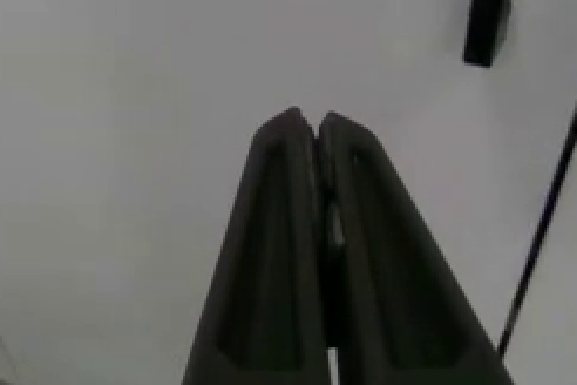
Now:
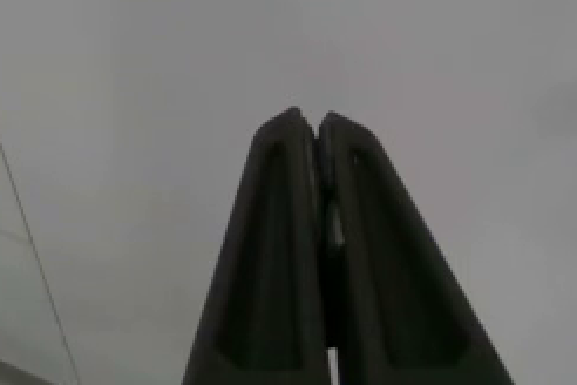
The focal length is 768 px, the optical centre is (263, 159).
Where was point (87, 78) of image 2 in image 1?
out of view
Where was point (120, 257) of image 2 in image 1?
[33, 246]
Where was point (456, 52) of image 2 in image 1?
[297, 39]
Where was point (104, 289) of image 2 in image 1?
[23, 279]
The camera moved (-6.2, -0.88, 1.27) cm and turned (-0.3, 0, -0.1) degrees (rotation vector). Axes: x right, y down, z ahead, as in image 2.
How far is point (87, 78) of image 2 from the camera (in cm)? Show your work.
Match in image 1: out of view, so can't triangulate
Depth by eye ≈ 40.4 cm
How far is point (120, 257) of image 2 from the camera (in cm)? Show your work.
Match in image 1: (33, 246)
Lens distortion: small
With the camera's turn undone = (33, 246) rotated by (0.3, 0, 0.1) degrees = (33, 242)
Shift in x = 33 − 120 = -87 px
Pixels from centre = 33 − 263 = -230 px
Depth = (focal length × move right − pixels from centre × move ahead) ÷ shift = (768 × (-6.2) − (-230) × 1.27) ÷ (-87) = (-4761.6 − (-292.1)) ÷ (-87) = -4469.5 ÷ (-87) = 51.4 cm
